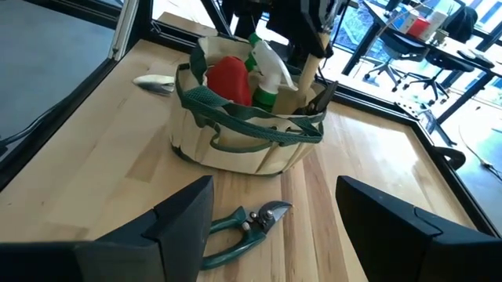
Query: gripper has to go left to reach the pruners at (x=244, y=227)?
(A) No (B) Yes
Result: (B) Yes
Query: Approach-axis distance from fingertips to the pruners at (x=244, y=227), please.
(A) 22.6 centimetres (B) 15.6 centimetres (C) 32.6 centimetres (D) 47.1 centimetres
Result: (B) 15.6 centimetres
